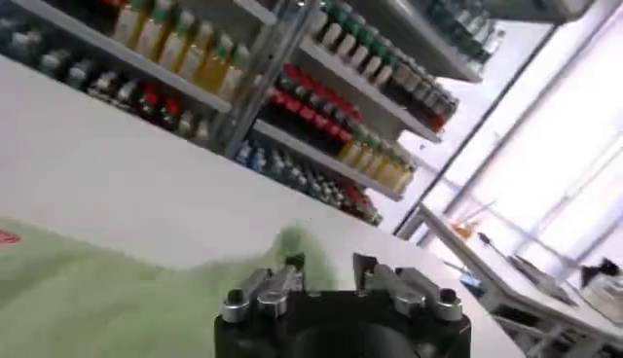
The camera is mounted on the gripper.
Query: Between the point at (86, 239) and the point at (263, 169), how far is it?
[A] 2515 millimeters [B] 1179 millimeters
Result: [B] 1179 millimeters
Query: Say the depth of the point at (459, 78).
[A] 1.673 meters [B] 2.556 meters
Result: [A] 1.673 meters
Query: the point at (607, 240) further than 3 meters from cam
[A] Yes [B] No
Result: [A] Yes
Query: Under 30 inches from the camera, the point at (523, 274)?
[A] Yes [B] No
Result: [B] No
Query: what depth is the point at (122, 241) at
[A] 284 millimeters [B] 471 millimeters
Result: [A] 284 millimeters
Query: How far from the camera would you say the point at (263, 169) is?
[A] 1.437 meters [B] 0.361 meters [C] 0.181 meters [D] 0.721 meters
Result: [A] 1.437 meters
